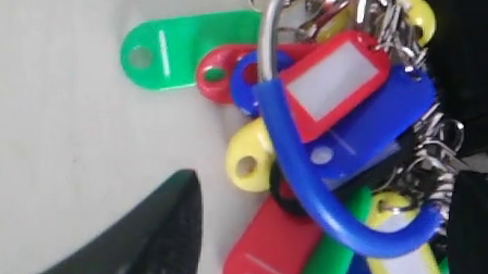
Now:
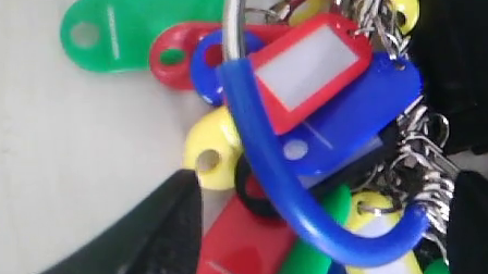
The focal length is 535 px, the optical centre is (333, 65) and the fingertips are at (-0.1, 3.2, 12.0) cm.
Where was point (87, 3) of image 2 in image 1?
[142, 30]
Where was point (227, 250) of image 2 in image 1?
[262, 244]
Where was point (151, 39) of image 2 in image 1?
[197, 60]
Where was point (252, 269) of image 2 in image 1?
[285, 260]
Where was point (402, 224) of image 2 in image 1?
[418, 220]
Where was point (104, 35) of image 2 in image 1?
[157, 57]
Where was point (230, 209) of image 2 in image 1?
[265, 208]
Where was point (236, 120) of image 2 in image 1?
[270, 130]
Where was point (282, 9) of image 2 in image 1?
[310, 27]
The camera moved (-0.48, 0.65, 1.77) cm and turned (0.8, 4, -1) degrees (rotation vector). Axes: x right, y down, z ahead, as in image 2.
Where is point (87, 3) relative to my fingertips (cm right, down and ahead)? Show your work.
Match in image 1: (142, 30)
Lens distortion: small
Corrected for the turn = (142, 30) rotated by (-0.8, -4, 1) degrees = (100, 33)
Parallax in y = 33 − 3 = 30 px
Pixels from centre = 33 − 65 = -32 px
Depth = (focal length × move down − pixels from centre × move ahead) ÷ parallax = (535 × 0.65 − (-32) × 1.77) ÷ 30 = (347.75 − (-56.64)) ÷ 30 = 404.39 ÷ 30 = 13.5 cm
Right of the camera = (x − centre x) × depth ÷ focal length = (87 − 333) × 13.5 ÷ 535 = -6.2 cm
Down from the camera = (y − centre y) × depth ÷ focal length = (3 − 65) × 13.5 ÷ 535 = -1.6 cm
From the fingertips = (right, down, depth) − fingertips = (-6.2, -1.6, 13.5) − (-0.1, 3.2, 12.0) = (-6.1, -4.8, 1.5) cm
Between the fingers? no
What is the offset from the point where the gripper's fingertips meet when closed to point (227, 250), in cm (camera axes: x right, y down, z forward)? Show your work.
Match in image 1: (262, 244)
Lens distortion: small
Corrected for the turn = (262, 244) rotated by (-0.8, -4, 1) degrees = (220, 253)
Parallax in x = 220 − 227 = -7 px, too small to triangulate
Estimated depth ≈ 13.0 cm
Right of the camera = (x − centre x) × depth ÷ focal length = (227 − 333) × 13.0 ÷ 535 = -2.6 cm
Down from the camera = (y − centre y) × depth ÷ focal length = (250 − 65) × 13.0 ÷ 535 = 4.5 cm
From the fingertips = (right, down, depth) − fingertips = (-2.6, 4.5, 13.0) − (-0.1, 3.2, 12.0) = (-2.5, 1.3, 1.0) cm
Between the fingers? maybe
